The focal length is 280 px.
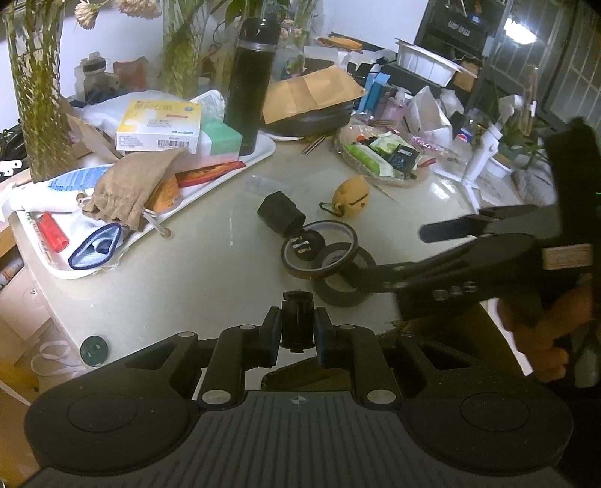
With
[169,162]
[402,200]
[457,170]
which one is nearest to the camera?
[169,162]

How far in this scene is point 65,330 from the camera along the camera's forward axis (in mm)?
197

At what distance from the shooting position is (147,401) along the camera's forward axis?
0.179 ft

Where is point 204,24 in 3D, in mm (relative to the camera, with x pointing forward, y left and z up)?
(343, 161, 388)

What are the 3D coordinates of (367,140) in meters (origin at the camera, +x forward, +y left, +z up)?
(0.598, -0.162, 0.255)

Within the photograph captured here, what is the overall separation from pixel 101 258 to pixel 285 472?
0.883 ft

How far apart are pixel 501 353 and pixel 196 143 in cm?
42.2

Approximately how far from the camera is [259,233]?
1.152ft

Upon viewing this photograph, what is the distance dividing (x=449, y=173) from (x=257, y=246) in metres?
0.544

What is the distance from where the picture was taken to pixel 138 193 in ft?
0.825

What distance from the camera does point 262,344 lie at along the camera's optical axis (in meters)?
0.098

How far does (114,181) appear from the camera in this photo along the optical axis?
9.84 inches

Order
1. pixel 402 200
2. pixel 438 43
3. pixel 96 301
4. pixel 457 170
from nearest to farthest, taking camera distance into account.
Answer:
pixel 96 301
pixel 402 200
pixel 457 170
pixel 438 43

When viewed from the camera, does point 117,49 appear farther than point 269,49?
Yes

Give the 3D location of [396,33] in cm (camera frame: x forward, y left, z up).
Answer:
(103.6, -50.0, 110.3)

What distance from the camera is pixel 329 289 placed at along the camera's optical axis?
0.944 feet

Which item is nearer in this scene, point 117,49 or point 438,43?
point 117,49

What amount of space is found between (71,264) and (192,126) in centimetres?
22.3

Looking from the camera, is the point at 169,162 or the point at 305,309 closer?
the point at 305,309

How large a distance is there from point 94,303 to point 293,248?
0.766 ft

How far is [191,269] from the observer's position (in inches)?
11.43

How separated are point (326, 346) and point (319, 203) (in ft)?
1.093

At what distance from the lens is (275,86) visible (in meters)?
0.475
